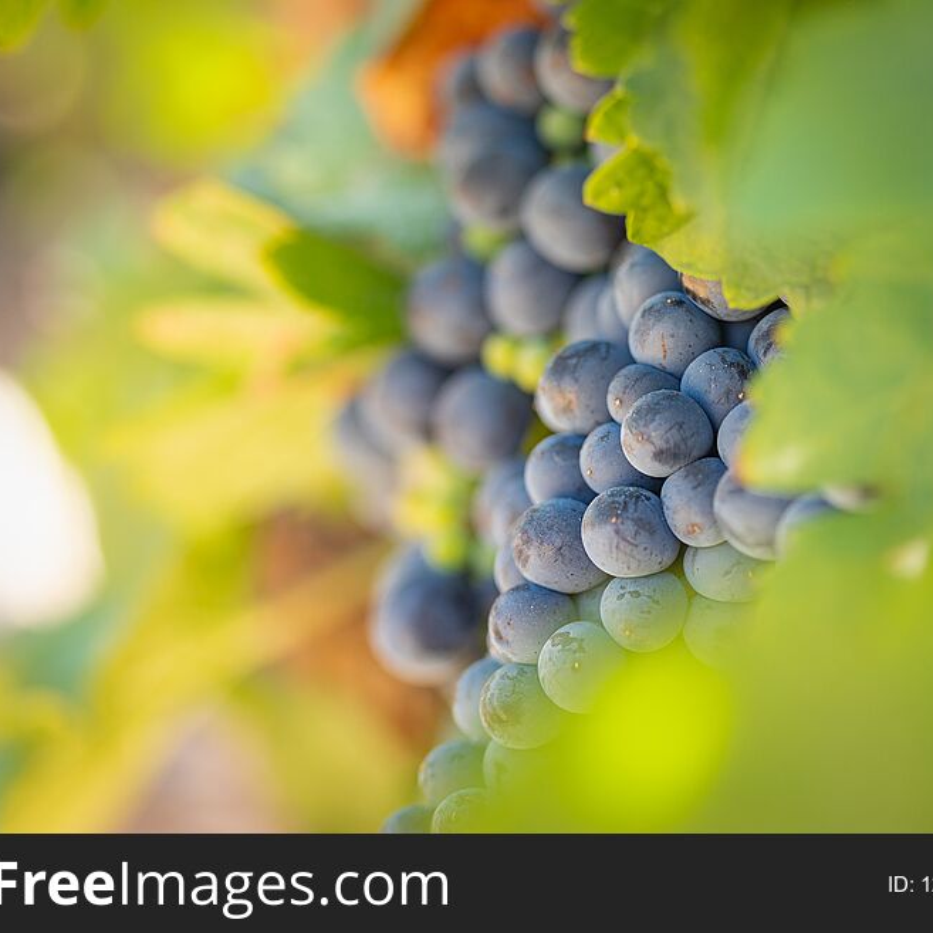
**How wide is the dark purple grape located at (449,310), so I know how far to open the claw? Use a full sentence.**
From the image, the width of the dark purple grape located at (449,310) is estimated at 14 mm.

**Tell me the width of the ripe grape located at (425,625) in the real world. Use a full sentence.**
The ripe grape located at (425,625) is approximately 14 mm in width.

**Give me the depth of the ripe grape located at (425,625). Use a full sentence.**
The distance between the lens and the ripe grape located at (425,625) is 239 mm.

